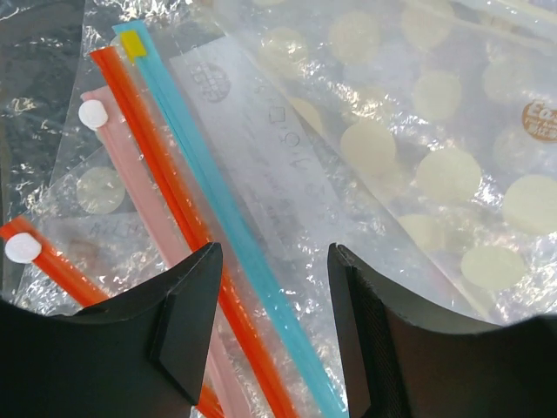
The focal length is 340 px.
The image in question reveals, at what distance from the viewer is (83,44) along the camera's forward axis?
0.193 metres

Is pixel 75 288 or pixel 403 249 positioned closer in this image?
pixel 75 288

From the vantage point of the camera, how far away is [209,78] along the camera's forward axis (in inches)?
7.54

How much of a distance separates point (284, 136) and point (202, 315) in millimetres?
118

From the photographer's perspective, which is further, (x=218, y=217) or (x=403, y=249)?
(x=403, y=249)

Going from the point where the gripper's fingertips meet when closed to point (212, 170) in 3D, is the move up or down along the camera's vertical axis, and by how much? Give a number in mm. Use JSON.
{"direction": "up", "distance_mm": 39}

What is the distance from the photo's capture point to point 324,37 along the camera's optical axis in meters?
0.194

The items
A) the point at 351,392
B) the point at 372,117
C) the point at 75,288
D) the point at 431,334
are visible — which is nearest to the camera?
the point at 431,334

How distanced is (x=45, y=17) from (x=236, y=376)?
0.751ft

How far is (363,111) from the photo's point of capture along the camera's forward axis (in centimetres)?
20.1

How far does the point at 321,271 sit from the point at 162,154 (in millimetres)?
113

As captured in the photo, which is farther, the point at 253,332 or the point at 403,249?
the point at 403,249

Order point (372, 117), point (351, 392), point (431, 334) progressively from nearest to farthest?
1. point (431, 334)
2. point (351, 392)
3. point (372, 117)

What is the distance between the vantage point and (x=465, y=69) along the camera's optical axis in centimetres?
20.2

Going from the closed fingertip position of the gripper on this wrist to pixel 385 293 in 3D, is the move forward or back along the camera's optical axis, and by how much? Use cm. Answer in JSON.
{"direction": "back", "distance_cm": 5.8}

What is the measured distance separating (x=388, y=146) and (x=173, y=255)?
14.0 cm

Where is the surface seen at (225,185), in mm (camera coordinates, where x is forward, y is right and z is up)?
(188, -30, 13)

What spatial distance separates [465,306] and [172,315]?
0.654 feet

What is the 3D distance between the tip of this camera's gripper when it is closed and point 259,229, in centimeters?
4.6

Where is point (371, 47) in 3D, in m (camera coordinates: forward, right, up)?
(0.197, 0.053, 0.094)

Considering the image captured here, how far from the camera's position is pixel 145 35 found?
0.595 ft

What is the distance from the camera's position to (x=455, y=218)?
0.693 feet

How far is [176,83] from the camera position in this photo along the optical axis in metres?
0.190

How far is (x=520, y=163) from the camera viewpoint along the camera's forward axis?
20.8 cm

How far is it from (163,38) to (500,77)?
0.200 m

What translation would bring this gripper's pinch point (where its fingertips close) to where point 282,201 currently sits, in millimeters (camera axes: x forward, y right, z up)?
(50, 4, 22)

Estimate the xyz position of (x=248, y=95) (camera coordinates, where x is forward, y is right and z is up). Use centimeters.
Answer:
(19.4, -1.8, 6.4)
